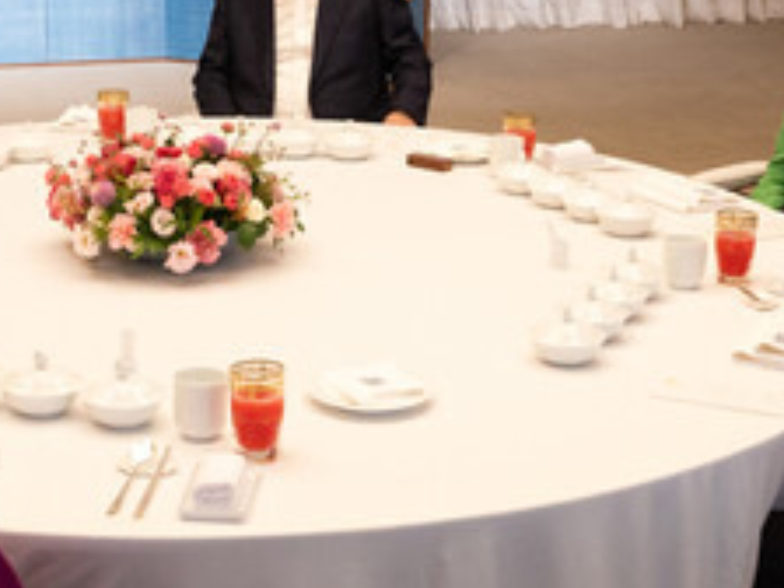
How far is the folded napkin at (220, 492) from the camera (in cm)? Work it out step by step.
Edges: (185, 487), (257, 487)
Actual size ~ 8.9 cm
Size in pixels = 257 - 185 = 72 px
Focal length ~ 1950 px
Distance = focal length * actual size / size in pixels = 1950 * 8.9 / 72 = 241.0 cm
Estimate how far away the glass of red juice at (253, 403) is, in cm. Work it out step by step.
Edges: (257, 357), (257, 461)
Actual size ~ 13.6 cm
Size in pixels = 461 - 357 = 104 px
Distance = focal length * actual size / size in pixels = 1950 * 13.6 / 104 = 255.0 cm
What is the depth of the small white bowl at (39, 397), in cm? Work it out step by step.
Edges: (1, 394), (76, 394)
Actual size ~ 10.7 cm
Size in pixels = 76 - 1 = 75 px
Distance = focal length * actual size / size in pixels = 1950 * 10.7 / 75 = 278.2 cm
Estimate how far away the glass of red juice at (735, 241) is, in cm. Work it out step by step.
Edges: (736, 208), (730, 283)
Actual size ~ 12.9 cm
Size in pixels = sqrt((736 - 730)**2 + (283 - 208)**2) = 75 px
Distance = focal length * actual size / size in pixels = 1950 * 12.9 / 75 = 335.4 cm
